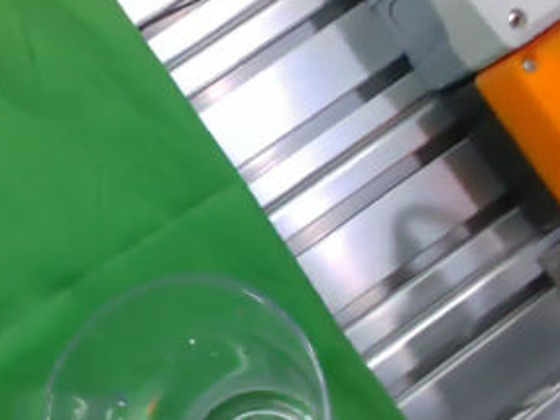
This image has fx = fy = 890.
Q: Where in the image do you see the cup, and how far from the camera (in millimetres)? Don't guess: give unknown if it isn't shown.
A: 173,379, 350 mm
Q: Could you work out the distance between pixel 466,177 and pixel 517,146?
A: 29 mm
